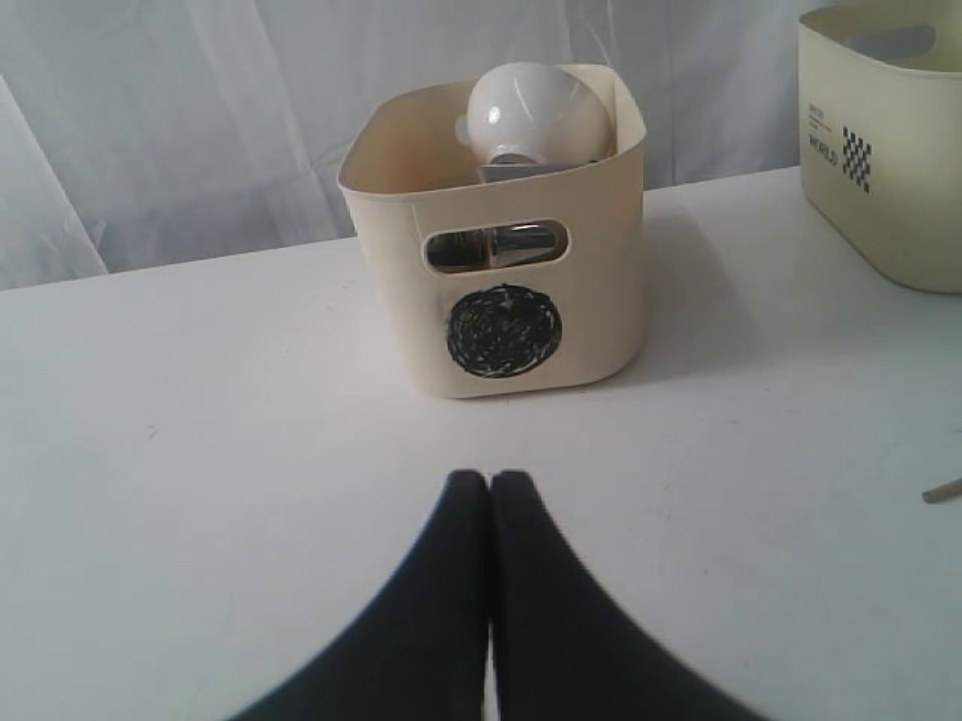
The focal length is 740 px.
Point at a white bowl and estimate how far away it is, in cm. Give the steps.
Location: (532, 113)
Edge pixels: (468, 112), (607, 115)
Size in the image = sqrt((607 - 468)**2 + (115 - 112)**2) = 139 px
Physical size ~ 10.2 cm
Distance from the camera = focal length * physical size / size in the image = 740 * 10.2 / 139 = 54.3 cm
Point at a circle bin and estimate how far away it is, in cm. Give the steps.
Location: (559, 322)
Edge pixels: (365, 257), (640, 214)
Size in the image = sqrt((640 - 365)**2 + (257 - 214)**2) = 278 px
Physical size ~ 15.5 cm
Distance from the camera = focal length * physical size / size in the image = 740 * 15.5 / 278 = 41.3 cm
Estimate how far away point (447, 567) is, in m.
0.086
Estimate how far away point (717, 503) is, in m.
0.354
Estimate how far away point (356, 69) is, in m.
0.722
